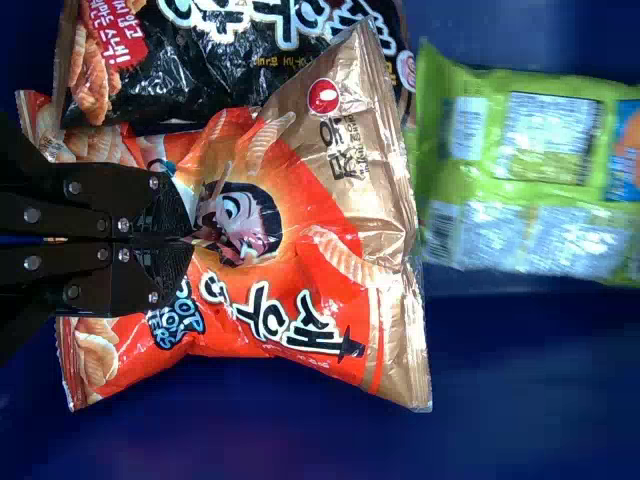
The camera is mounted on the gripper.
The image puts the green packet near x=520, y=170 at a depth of 10.5 inches.
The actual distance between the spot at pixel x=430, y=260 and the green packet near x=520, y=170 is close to 3.5 inches.
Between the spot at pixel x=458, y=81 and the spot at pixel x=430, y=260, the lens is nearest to the spot at pixel x=458, y=81.
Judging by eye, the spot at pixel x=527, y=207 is 10.8 inches from the camera.
